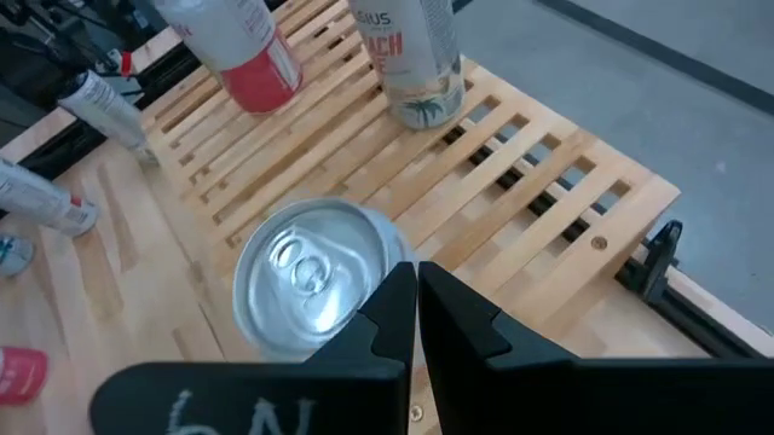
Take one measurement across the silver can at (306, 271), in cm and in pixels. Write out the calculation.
Actual size ≈ 5.5 cm
Endpoints: (243, 333), (370, 211)
Apparent size = √((370 - 243)² + (333 - 211)²) = 176 px
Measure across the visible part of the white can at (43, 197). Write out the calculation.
Actual size ≈ 5.6 cm
Endpoints: (34, 220), (50, 183)
Apparent size = √((50 - 34)² + (220 - 183)²) = 40 px
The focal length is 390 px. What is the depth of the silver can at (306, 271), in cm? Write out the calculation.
Distance from the camera = focal length · actual size / apparent size = 390 · 5.5 / 176 = 12.2 cm
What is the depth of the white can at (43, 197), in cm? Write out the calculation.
Distance from the camera = focal length · actual size / apparent size = 390 · 5.6 / 40 = 54.6 cm
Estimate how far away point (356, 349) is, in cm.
6.1
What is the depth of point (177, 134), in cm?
36.7
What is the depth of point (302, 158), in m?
0.311
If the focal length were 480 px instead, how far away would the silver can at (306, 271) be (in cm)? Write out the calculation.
Distance from the camera = focal length · actual size / apparent size = 480 · 5.5 / 176 = 15.0 cm
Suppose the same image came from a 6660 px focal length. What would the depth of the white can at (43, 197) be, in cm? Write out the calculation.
Distance from the camera = focal length · actual size / apparent size = 6660 · 5.6 / 40 = 932.4 cm
